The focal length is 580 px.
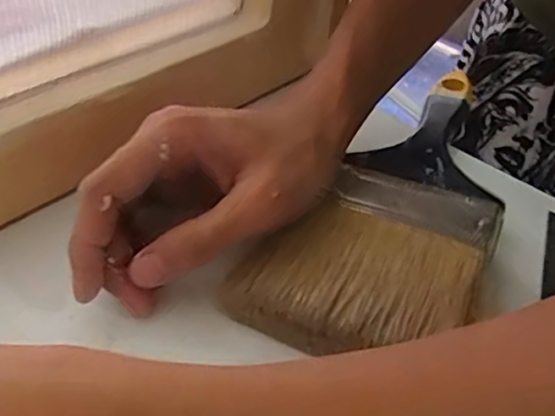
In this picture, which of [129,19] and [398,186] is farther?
[129,19]

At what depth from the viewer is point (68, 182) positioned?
30.0cm

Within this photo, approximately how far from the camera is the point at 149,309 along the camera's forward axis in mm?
248

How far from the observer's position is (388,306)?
0.234 meters

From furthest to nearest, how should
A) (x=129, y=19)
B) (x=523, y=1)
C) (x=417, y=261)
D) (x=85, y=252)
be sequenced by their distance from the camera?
(x=523, y=1) > (x=129, y=19) > (x=417, y=261) > (x=85, y=252)

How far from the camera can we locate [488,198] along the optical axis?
0.296 metres

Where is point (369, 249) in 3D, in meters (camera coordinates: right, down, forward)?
(0.041, 0.018, 0.262)

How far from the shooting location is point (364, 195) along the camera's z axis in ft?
0.974

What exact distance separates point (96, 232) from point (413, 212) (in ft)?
0.490

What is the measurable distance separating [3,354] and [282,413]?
67 millimetres

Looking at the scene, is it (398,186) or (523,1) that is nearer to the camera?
(398,186)

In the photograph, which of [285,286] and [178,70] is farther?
[178,70]

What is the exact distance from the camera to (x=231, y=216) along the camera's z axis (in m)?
0.238

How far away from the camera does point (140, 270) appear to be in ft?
0.791

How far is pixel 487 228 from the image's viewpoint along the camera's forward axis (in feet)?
0.908

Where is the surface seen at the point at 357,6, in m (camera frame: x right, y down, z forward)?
(0.045, -0.113, 0.326)

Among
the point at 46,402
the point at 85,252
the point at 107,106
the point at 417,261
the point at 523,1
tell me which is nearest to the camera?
the point at 46,402

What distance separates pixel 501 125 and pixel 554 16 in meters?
0.105

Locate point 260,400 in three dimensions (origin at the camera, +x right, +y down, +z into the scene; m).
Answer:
(-0.004, 0.048, 0.146)

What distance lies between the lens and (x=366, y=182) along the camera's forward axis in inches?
12.03

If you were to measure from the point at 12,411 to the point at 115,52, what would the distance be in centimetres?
23.1
